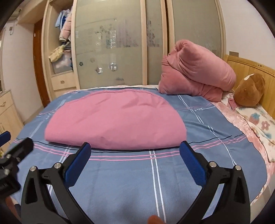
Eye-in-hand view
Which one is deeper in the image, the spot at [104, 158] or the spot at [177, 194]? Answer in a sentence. Of the spot at [177, 194] and the spot at [104, 158], the camera is farther from the spot at [104, 158].
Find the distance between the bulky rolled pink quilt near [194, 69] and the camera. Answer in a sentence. In this image, the depth of the bulky rolled pink quilt near [194, 69] is roughly 58.5 centimetres.
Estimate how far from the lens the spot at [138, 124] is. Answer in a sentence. In camera coordinates, the spot at [138, 124] has a depth of 35.8 centimetres.
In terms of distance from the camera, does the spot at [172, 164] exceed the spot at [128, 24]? no
